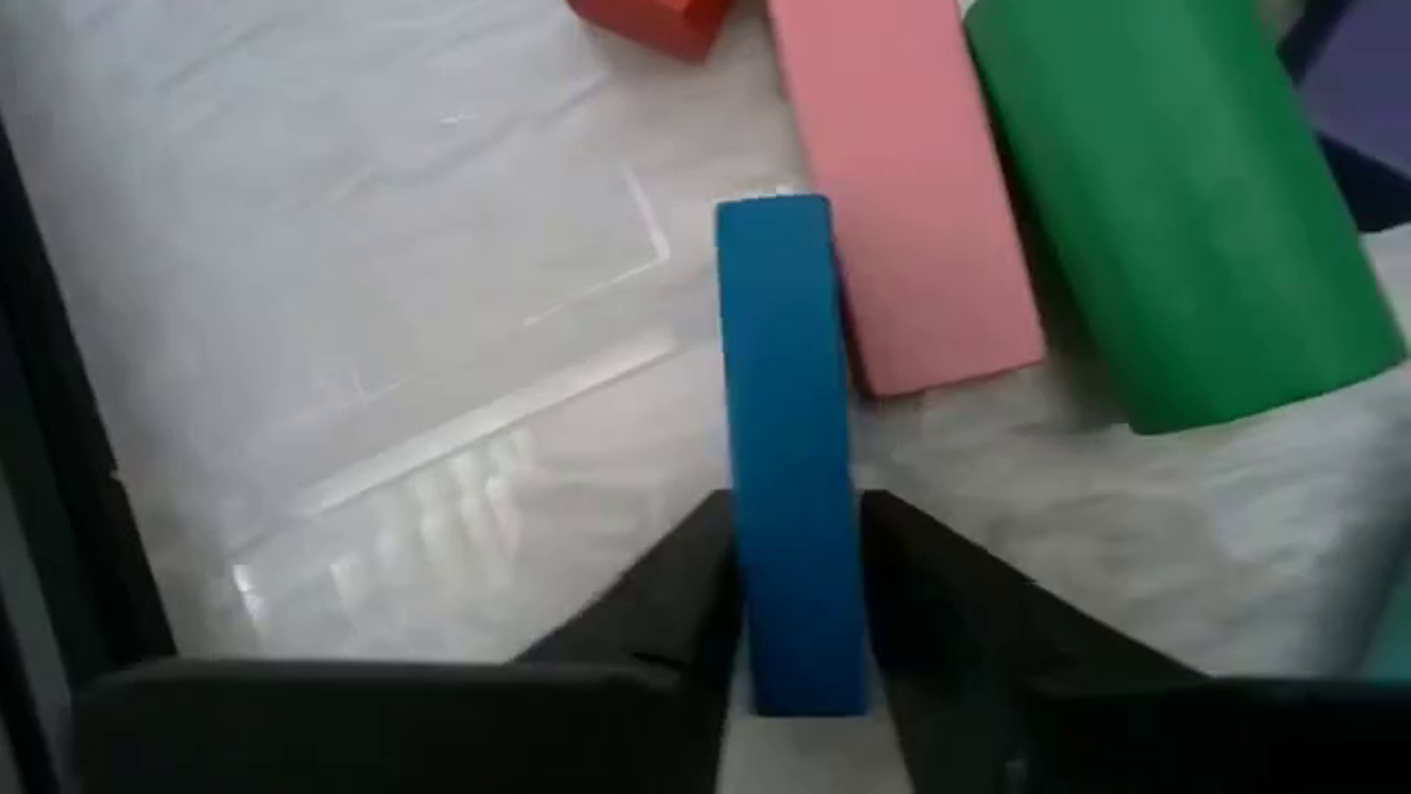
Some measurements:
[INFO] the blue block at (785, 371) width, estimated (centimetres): 1.3
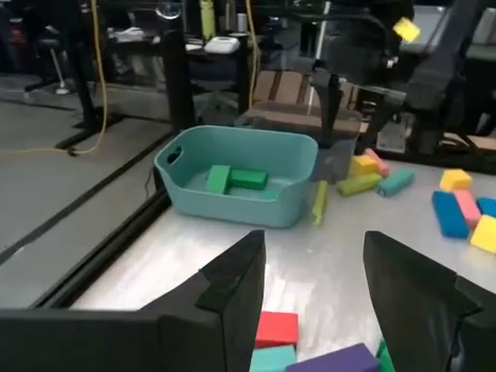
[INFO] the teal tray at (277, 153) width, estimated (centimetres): 20.3
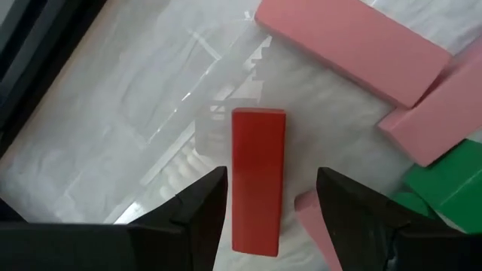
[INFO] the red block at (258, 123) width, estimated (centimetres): 2.4
